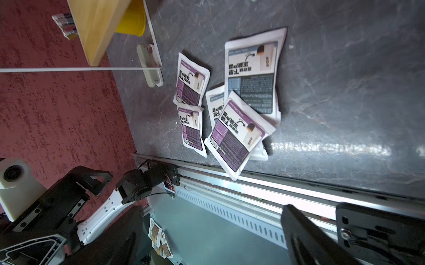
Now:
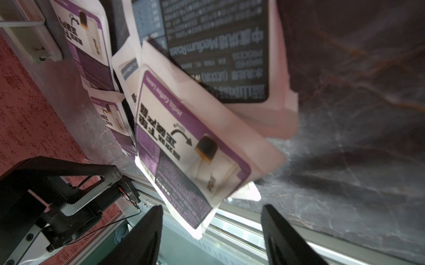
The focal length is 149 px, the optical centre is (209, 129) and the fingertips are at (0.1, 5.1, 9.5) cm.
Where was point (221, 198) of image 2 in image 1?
[253, 145]
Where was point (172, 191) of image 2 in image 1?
[227, 152]
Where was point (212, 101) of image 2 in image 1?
[254, 112]
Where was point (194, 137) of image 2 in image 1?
[246, 123]
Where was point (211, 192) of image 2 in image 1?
[250, 144]
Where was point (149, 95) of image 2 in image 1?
[229, 108]
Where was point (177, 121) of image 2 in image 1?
[240, 117]
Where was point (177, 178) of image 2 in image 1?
[233, 143]
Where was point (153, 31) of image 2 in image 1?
[235, 88]
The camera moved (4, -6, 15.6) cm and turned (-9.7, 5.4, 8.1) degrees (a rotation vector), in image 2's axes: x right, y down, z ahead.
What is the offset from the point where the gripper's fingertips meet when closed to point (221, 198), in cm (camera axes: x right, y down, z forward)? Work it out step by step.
In image 1: (253, 145)
Lens distortion: small
With the camera's turn undone = (253, 145) rotated by (9.7, -5.4, -8.1) degrees = (238, 114)
Shift in y = 114 - 198 = -84 px
Pixels from centre = 114 - 129 = -15 px
Depth = (focal length · move down - pixels from centre · move ahead) / shift = (149 · (-6) - (-15) · 15.6) / (-84) = (-894 - (-234)) / (-84) = -660 / (-84) = 7.9 cm
Right of the camera ≈ 0.6 cm
Down from the camera ≈ 3.4 cm
From the fingertips = (right, down, depth) - fingertips = (0.6, 3.4, 7.9) - (0.1, 5.1, 9.5) = (0.5, -1.7, -1.6) cm
Would closing now pinch that exact spot? no
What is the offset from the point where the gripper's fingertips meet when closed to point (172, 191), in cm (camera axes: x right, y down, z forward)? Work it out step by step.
In image 1: (227, 152)
Lens distortion: small
With the camera's turn undone = (227, 152) rotated by (9.7, -5.4, -8.1) degrees = (214, 125)
Shift in y = 125 - 191 = -66 px
Pixels from centre = 125 - 129 = -4 px
Depth = (focal length · move down - pixels from centre · move ahead) / shift = (149 · (-6) - (-4) · 15.6) / (-66) = (-894 - (-62.4)) / (-66) = -831.6 / (-66) = 12.6 cm
Right of the camera ≈ -3.2 cm
Down from the camera ≈ 4.9 cm
From the fingertips = (right, down, depth) - fingertips = (-3.2, 4.9, 12.6) - (0.1, 5.1, 9.5) = (-3.3, -0.2, 3.1) cm
Would closing now pinch that exact spot? no
